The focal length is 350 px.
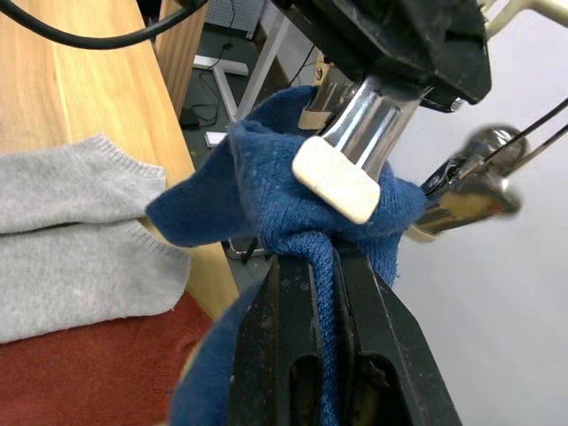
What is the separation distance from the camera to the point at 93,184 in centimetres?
27.7

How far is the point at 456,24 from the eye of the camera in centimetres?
7.9

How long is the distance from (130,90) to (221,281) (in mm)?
234

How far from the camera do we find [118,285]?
23.7 centimetres

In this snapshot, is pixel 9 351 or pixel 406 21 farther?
pixel 9 351

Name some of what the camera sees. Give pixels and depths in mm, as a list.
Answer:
- metal clip (355, 151): 82 mm

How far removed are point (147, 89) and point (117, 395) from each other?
1.001 feet

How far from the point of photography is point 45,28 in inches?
4.68

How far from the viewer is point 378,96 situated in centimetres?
8.2

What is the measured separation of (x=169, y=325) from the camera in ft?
0.794

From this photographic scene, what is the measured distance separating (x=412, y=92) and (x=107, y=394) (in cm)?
23.2

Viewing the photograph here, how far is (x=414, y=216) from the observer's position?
0.098 m

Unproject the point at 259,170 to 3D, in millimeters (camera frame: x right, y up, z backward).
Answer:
(-6, 10, -89)

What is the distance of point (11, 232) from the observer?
0.226m

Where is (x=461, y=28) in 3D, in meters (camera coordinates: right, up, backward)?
(0.042, 0.043, -0.080)

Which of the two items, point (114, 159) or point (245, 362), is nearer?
point (245, 362)

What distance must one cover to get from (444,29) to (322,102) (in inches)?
1.86
